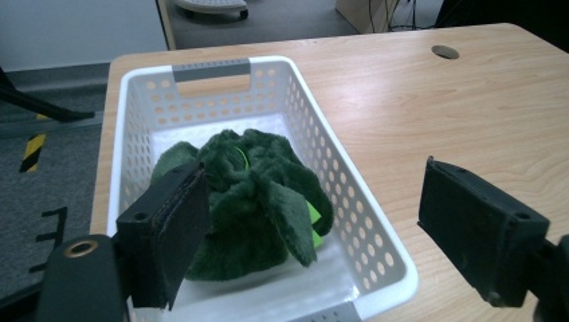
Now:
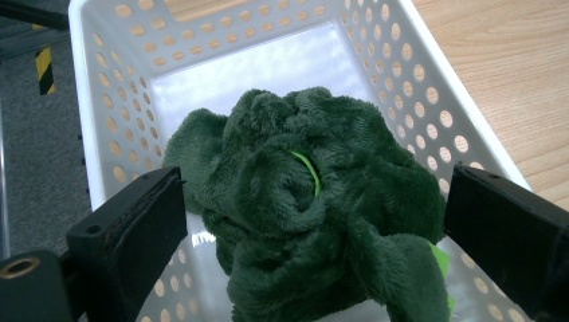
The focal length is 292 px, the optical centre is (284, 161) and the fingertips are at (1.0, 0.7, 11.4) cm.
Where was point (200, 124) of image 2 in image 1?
[184, 147]
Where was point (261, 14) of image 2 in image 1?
[233, 101]
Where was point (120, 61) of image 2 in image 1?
[139, 116]
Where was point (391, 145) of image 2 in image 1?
[290, 154]
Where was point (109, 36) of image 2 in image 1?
[138, 100]
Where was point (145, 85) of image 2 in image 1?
[149, 134]
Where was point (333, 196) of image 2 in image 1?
[254, 167]
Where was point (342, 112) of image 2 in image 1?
[267, 136]
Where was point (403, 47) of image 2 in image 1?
[309, 119]
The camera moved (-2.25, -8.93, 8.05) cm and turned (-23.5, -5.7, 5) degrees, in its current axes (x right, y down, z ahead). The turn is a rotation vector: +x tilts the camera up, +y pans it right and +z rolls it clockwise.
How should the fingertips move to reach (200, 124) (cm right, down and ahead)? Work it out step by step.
Match in image 1: (184, 147)
Lens distortion: small
With the camera's turn undone = (184, 147) rotated by (23.5, 5.7, -5) degrees = (201, 28)
Shift in y = 28 - 124 = -96 px
Pixels from centre = 28 - 161 = -133 px
Depth = (focal length * move down - pixels from centre * move ahead) / shift = (292 * (-8.93) - (-133) * 8.05) / (-96) = (-2607.56 - (-1070.65)) / (-96) = -1536.91 / (-96) = 16.0 cm
Right of the camera = (x - centre x) * depth / focal length = (200 - 284) * 16.0 / 292 = -4.6 cm
Down from the camera = (y - centre y) * depth / focal length = (124 - 161) * 16.0 / 292 = -2.0 cm
From the fingertips = (right, down, depth) - fingertips = (-4.6, -2.0, 16.0) - (1.0, 0.7, 11.4) = (-5.6, -2.7, 4.6) cm
Between the fingers? no
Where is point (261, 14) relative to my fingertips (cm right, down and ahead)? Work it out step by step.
Match in image 1: (233, 101)
Lens distortion: small
With the camera's turn undone = (233, 101) rotated by (23.5, 5.7, -5) degrees = (244, -37)
Shift in y = -37 - 14 = -51 px
Pixels from centre = -37 - 161 = -198 px
Depth = (focal length * move down - pixels from centre * move ahead) / shift = (292 * (-8.93) - (-198) * 8.05) / (-51) = (-2607.56 - (-1593.9)) / (-51) = -1013.66 / (-51) = 19.9 cm
Right of the camera = (x - centre x) * depth / focal length = (261 - 284) * 19.9 / 292 = -1.6 cm
Down from the camera = (y - centre y) * depth / focal length = (14 - 161) * 19.9 / 292 = -10.0 cm
From the fingertips = (right, down, depth) - fingertips = (-1.6, -10.0, 19.9) - (1.0, 0.7, 11.4) = (-2.6, -10.7, 8.5) cm
Between the fingers? no
